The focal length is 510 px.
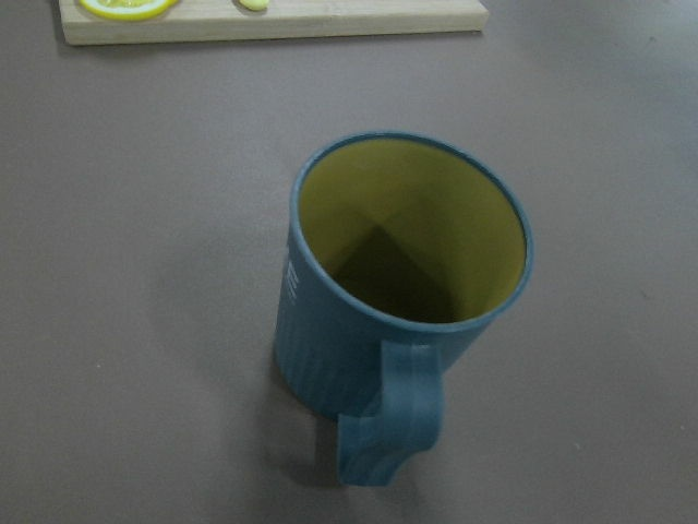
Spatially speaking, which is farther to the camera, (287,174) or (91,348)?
(287,174)

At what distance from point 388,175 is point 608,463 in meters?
0.168

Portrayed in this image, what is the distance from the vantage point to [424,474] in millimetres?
214

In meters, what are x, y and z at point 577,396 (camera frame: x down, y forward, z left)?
(0.065, 0.251, -0.113)

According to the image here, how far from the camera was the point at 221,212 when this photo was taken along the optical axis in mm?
272

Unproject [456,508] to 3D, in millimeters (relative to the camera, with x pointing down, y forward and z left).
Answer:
(100, 209, -44)

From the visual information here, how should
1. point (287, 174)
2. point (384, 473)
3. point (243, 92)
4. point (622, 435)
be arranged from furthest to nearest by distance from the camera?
point (243, 92)
point (287, 174)
point (622, 435)
point (384, 473)

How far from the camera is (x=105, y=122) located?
11.50 inches

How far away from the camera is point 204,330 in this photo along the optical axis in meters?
0.231

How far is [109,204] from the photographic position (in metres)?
0.260

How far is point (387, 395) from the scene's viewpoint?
0.460 feet

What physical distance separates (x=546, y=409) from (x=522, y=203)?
137 mm

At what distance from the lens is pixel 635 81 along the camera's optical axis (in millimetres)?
450

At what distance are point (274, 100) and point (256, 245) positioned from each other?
12.0 centimetres

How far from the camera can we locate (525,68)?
42.4 centimetres

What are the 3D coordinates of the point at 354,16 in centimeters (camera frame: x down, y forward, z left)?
(-18.9, 38.6, -0.4)

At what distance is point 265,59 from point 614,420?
0.311 m

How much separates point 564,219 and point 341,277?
16.5 centimetres

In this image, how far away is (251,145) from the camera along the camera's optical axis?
30.6cm

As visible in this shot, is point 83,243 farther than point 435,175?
Yes

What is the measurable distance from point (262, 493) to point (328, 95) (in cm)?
25.6

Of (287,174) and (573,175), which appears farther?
(573,175)

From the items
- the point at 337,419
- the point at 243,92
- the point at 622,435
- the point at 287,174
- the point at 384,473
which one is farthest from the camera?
the point at 243,92
